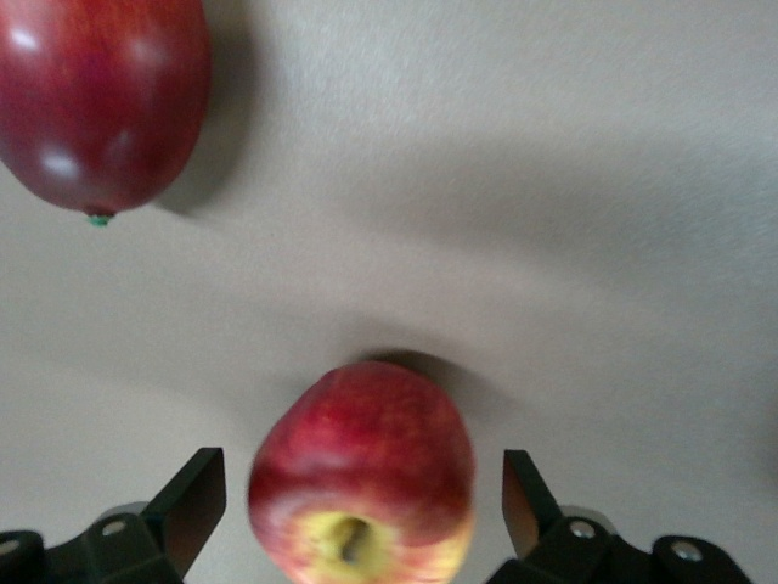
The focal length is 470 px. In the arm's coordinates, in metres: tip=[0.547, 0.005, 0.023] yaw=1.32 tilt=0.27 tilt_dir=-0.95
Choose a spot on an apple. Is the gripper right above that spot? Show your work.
Apple: pixel (360, 486)
Going straight down, the gripper lands at: (363, 475)
Offset right in the image ≈ 0.008 m
Offset up in the image ≈ 0.024 m (measured parallel to the ground, though from here the point appears below the landing spot)
Image right, in the arm's axes = (cos(yaw), sin(yaw)) = (cos(1.32), sin(1.32)) = (0.248, 0.969)
Image up, in the arm's axes = (-sin(yaw), cos(yaw)) = (-0.969, 0.248)
Move = offset right · image right + offset up · image up = 0.008 · (0.248, 0.969) + 0.024 · (-0.969, 0.248) = (-0.021, 0.014) m
Target = tip + move = (0.547, 0.005) + (-0.021, 0.014) = (0.526, 0.019) m
Distance to move = √((-0.021)² + 0.014²) = 0.025 m
Lined up (within 0.02 m)? 0.025 ≥ 0.02, so no
